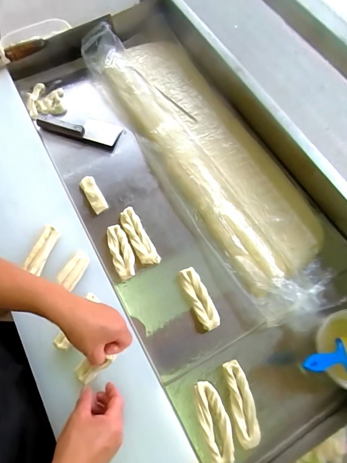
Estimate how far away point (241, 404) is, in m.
0.490
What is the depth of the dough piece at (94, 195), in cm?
66.1
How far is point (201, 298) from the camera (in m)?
0.561
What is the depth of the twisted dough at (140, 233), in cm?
62.1
